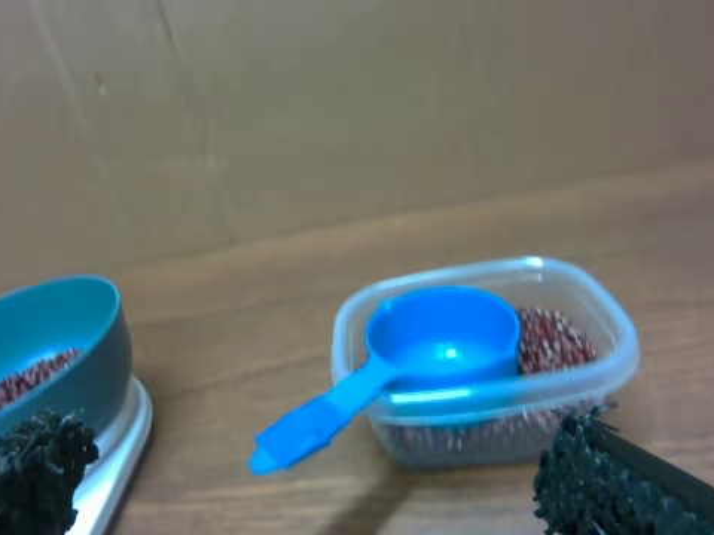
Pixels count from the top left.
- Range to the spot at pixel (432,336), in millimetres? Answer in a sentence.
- It's about 326 mm away.
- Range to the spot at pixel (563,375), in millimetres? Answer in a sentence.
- It's about 234 mm away.
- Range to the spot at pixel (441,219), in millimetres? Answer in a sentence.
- It's about 570 mm away.
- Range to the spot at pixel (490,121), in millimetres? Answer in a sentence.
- It's about 560 mm away.
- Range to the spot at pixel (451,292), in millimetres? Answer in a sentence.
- It's about 315 mm away.
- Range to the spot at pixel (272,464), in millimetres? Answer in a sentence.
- It's about 207 mm away.
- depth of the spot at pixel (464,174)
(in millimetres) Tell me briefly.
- Depth: 590 mm.
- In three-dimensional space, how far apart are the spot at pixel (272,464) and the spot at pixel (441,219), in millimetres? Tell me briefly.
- About 412 mm, straight-line.
